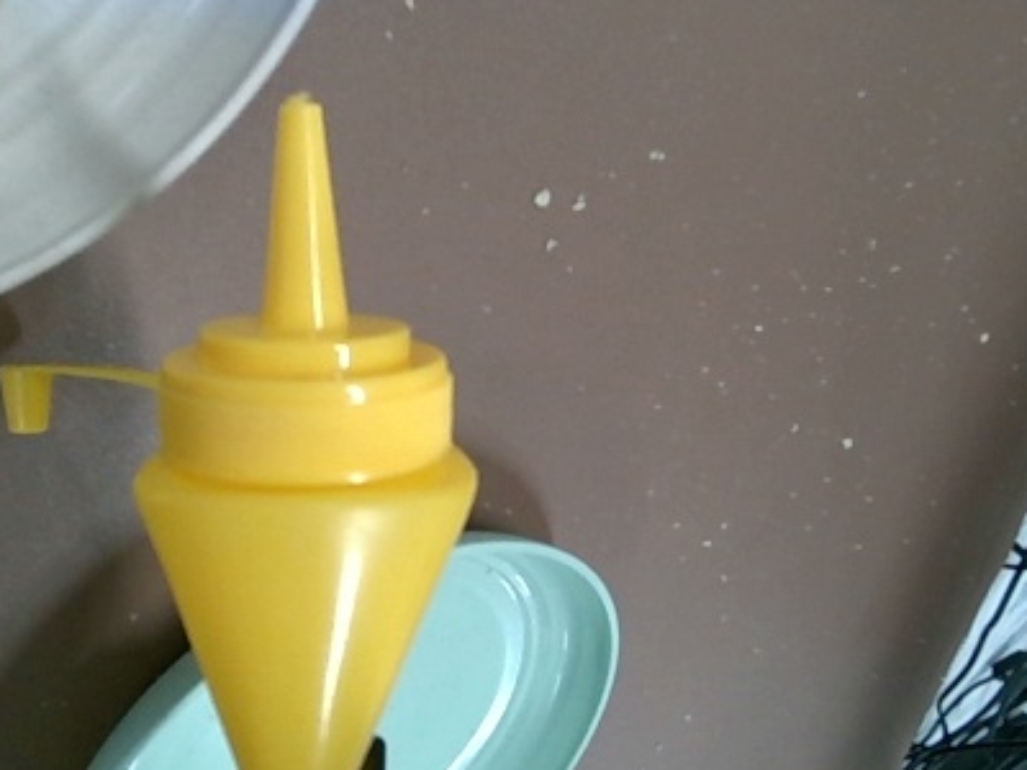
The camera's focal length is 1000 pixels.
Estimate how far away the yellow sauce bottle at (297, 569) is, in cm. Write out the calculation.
Real size ~ 3.6 cm
Edge pixels: (174, 600), (461, 530)
Size in the image = sqrt((461 - 174)**2 + (600 - 530)**2) = 295 px
Distance = focal length * real size / size in the image = 1000 * 3.6 / 295 = 12.2 cm
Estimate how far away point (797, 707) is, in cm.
56.1
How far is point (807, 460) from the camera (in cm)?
41.1
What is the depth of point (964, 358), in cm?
44.3
